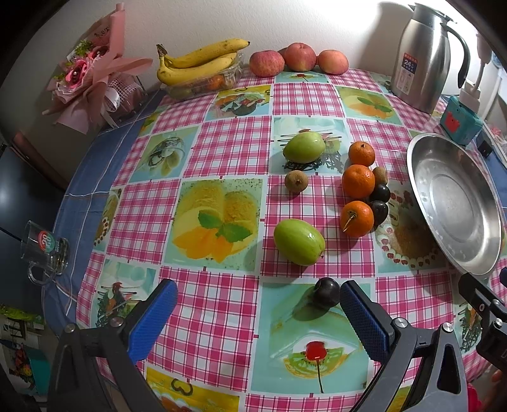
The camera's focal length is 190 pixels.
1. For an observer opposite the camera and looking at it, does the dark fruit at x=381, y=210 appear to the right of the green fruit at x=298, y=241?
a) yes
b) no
b
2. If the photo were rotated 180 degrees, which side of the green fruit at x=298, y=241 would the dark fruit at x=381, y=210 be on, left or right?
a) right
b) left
b
